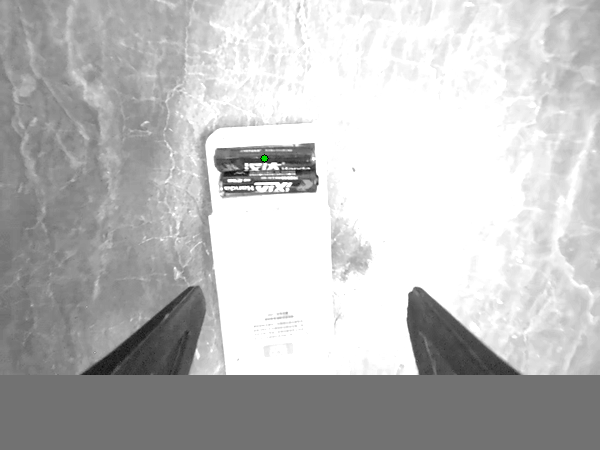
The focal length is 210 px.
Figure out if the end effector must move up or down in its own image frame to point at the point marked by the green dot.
Move the hand up.

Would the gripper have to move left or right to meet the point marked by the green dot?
The answer is left.

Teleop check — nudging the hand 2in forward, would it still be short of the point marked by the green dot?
No.

